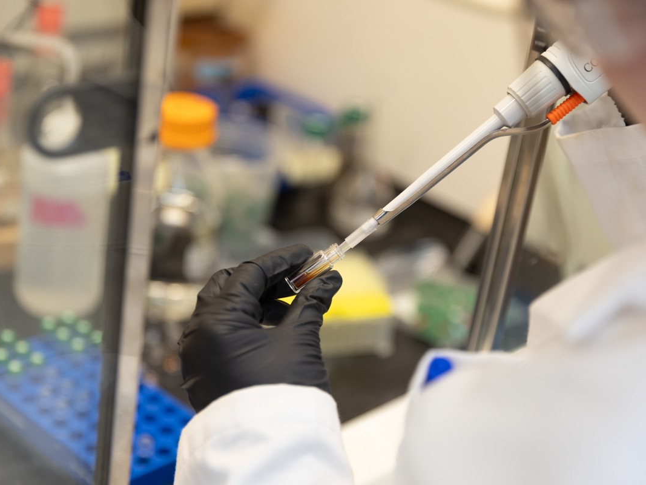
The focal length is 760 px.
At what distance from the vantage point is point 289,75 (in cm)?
178

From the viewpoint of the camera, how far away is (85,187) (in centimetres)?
58

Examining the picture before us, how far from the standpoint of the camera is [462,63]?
145 cm

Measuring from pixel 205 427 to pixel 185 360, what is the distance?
43mm

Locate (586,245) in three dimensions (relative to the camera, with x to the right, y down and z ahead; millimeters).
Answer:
(255, 3, 731)

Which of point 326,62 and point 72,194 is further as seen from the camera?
point 326,62

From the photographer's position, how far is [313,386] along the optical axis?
43 cm

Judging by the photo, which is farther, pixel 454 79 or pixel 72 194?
pixel 454 79

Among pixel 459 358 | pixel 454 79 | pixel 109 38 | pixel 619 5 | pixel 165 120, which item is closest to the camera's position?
pixel 619 5

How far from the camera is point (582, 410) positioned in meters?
0.33

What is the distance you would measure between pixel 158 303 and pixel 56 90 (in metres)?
0.65

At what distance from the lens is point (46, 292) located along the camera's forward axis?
0.63 m

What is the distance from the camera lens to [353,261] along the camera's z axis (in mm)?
1273

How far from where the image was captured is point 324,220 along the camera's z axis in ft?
5.04

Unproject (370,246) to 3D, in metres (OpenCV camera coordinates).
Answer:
(0.09, 0.01, 1.46)

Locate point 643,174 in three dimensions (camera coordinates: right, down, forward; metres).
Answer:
(0.22, -0.05, 0.52)

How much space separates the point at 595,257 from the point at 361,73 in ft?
3.26

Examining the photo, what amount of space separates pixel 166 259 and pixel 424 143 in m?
0.62

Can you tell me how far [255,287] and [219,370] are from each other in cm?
6

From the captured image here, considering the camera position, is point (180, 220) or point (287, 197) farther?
point (287, 197)

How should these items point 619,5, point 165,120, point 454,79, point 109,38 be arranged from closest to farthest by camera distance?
point 619,5, point 109,38, point 165,120, point 454,79

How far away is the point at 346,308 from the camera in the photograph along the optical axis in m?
1.13

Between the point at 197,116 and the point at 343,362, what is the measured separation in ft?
1.38
